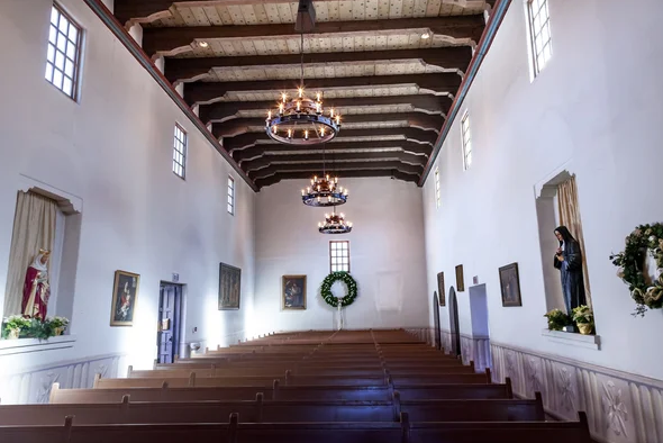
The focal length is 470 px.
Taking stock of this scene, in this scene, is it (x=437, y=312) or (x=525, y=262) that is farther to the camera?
(x=437, y=312)

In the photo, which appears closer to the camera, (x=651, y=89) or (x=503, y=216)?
(x=651, y=89)

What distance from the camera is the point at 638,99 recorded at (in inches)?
171

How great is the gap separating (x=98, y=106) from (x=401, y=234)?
1429 centimetres

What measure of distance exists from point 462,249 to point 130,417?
1002 centimetres

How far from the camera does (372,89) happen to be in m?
13.3

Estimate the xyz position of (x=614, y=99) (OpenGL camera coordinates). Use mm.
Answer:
(2886, 1245, -4771)

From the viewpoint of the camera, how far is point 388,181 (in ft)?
68.6

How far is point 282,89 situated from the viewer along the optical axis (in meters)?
12.4

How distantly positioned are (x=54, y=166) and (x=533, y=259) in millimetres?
7399

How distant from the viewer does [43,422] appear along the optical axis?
4.20m

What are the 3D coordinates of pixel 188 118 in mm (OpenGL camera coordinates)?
(-3856, 2769, -12612)

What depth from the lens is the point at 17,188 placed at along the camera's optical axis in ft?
20.4

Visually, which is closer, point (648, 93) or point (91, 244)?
point (648, 93)

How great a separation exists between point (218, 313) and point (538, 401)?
12353mm

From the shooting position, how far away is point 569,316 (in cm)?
603

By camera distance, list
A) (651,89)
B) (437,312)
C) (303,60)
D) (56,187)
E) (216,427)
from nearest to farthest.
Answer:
(216,427) < (651,89) < (56,187) < (303,60) < (437,312)

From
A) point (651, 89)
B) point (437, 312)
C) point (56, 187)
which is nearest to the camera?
point (651, 89)

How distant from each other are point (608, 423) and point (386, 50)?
29.2 feet

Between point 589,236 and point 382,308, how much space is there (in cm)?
1473

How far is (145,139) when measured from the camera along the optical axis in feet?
32.8

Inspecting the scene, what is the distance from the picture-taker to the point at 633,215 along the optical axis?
4500 mm

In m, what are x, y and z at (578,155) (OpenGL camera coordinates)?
(2.96, 0.79, -5.62)
